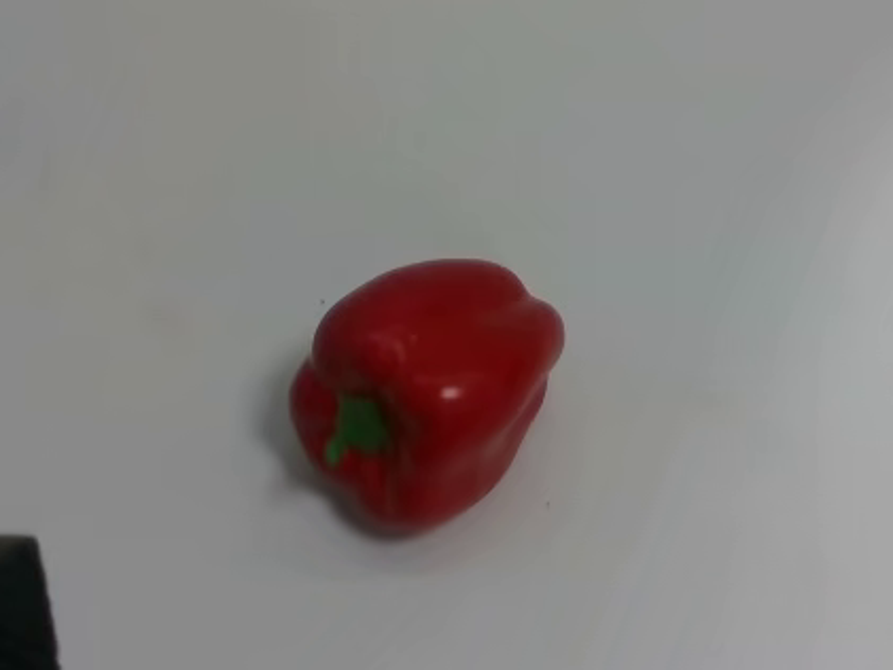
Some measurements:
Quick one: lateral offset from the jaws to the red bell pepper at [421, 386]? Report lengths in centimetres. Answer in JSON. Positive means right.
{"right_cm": -4.5}
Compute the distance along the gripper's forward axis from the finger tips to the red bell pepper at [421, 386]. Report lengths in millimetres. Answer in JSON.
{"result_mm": 232}
